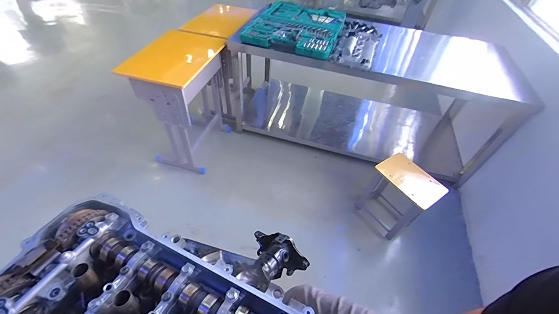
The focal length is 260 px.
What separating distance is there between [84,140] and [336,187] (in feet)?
6.565

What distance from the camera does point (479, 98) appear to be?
1429 mm

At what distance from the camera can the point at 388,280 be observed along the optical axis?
59.20 inches

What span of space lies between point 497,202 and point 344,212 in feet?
2.902

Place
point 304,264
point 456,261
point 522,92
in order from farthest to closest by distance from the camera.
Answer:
point 456,261, point 522,92, point 304,264

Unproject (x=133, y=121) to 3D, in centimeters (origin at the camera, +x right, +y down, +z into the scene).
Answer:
(-114.5, -28.1, 201.7)

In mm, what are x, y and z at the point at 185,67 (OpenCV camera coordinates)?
(-585, -560, 1607)

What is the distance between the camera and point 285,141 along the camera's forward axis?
2.094 meters

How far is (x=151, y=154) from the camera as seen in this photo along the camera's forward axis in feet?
6.414

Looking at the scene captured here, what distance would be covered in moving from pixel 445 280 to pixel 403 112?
1.468m

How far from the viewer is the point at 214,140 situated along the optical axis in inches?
83.31

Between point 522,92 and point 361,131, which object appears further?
point 361,131

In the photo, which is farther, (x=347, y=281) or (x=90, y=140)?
(x=90, y=140)

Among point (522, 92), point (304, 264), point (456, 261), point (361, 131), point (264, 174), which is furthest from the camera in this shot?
point (361, 131)

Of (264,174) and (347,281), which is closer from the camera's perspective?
(347,281)

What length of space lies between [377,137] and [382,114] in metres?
0.307

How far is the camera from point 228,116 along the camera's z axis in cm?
222.8

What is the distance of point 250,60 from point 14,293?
223.9 cm

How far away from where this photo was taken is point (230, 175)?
2.052m

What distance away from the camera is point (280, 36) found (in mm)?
1598

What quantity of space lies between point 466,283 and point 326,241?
809mm

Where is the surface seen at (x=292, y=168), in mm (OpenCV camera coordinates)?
(101, 90, 1979)

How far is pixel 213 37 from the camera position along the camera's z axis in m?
1.569
